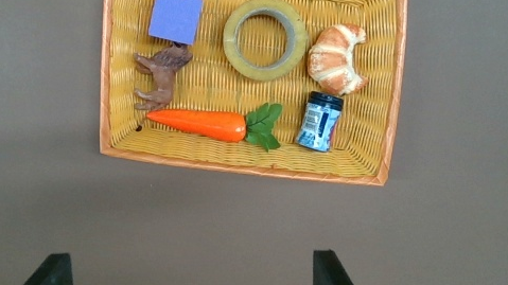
<question>If the gripper's fingertips can go 20 cm, is the purple cube @ (174, 21) close enough to reach in a straight line? (yes/no)</question>
<answer>no</answer>
<question>relative to the tape @ (272, 6), is the croissant @ (330, 56) down or up in the photo</question>
<answer>down</answer>
<question>Which horizontal direction in the frame leads the purple cube @ (174, 21) to the tape @ (272, 6)?</question>
<answer>right</answer>
<question>With the croissant @ (330, 56) as the goal, is the required motion of the purple cube @ (174, 21) to the left or to the right in the image?</question>
<answer>right</answer>
